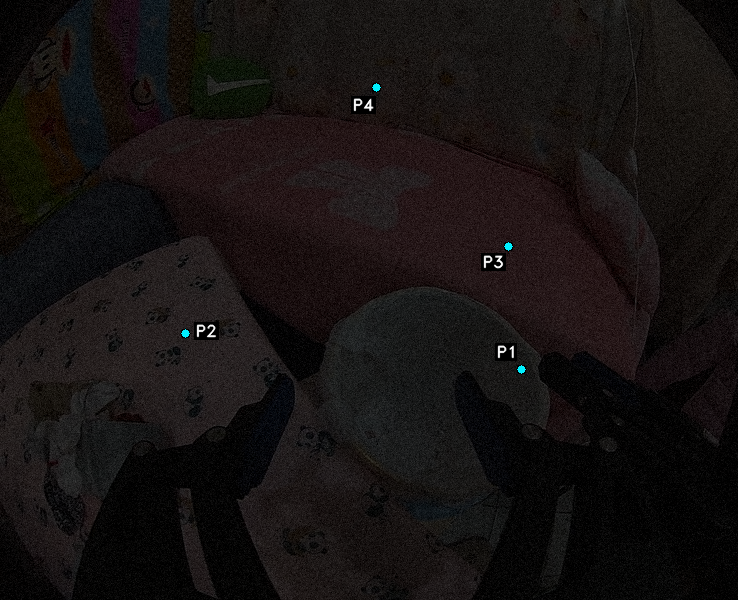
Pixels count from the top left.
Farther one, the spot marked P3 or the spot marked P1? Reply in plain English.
Checking the spot marked P3 against the spot marked P1, the farther from the camera turns out to be the spot marked P3.
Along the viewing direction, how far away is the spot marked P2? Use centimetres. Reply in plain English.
The distance from the camera to the spot marked P2 is 26.2cm.
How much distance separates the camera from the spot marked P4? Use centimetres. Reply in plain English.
Along the camera's viewing axis, the spot marked P4 is 74.2cm out.
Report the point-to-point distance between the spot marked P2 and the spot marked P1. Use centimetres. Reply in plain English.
The spot marked P1 lies at a distance from the spot marked P2 of about 39.4cm.
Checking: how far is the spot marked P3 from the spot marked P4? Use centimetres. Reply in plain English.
The actual distance between the spot marked P3 and the spot marked P4 is close to 73.3cm.
